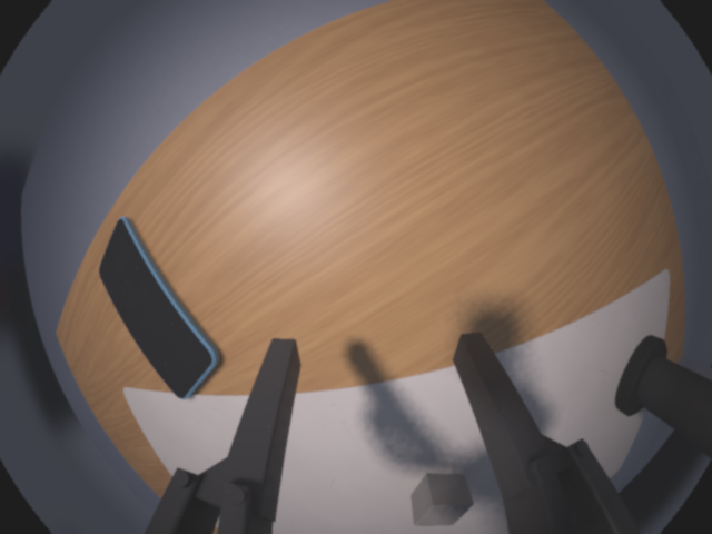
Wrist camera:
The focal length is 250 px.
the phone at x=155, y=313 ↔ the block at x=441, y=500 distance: 10 in.
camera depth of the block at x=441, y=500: 5 in.
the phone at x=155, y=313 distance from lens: 6 in.
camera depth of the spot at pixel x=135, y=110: 40 in.
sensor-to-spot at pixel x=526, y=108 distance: 5 in.
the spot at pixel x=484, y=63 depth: 5 in.
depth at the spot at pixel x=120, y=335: 6 in.
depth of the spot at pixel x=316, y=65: 5 in.
